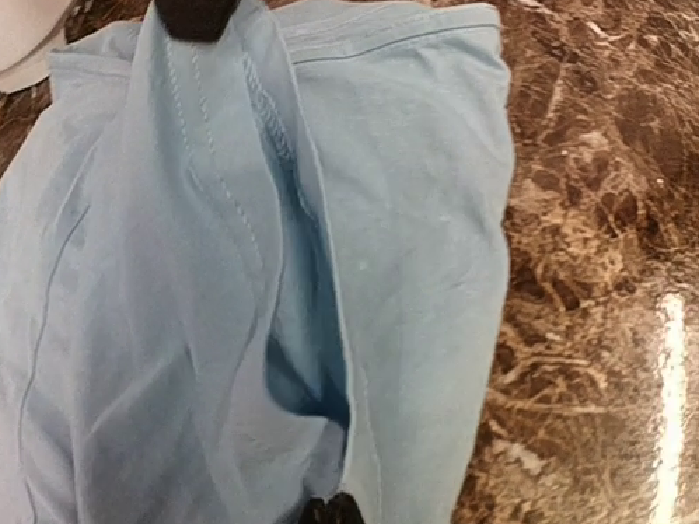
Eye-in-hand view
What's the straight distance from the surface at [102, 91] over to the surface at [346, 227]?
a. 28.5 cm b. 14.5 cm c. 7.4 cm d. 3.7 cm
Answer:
b.
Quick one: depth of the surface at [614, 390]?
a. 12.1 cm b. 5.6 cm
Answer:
a.
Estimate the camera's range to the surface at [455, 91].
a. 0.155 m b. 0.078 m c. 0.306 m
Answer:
a.
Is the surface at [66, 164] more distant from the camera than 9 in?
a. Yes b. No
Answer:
b.
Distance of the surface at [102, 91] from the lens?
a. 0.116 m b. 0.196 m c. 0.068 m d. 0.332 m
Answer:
b.
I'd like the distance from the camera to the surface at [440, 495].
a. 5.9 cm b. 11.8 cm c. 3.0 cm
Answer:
b.
